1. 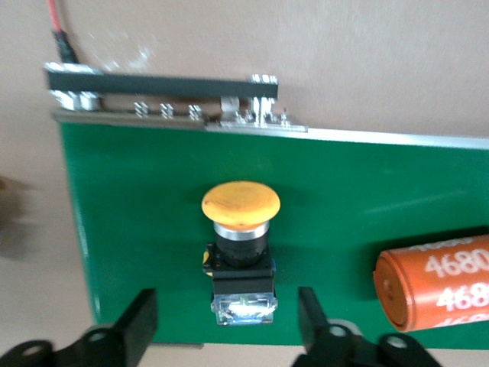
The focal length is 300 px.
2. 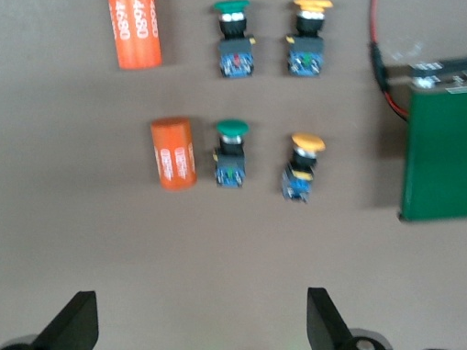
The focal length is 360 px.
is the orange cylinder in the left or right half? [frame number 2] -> Left
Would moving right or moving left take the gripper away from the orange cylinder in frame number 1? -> Left
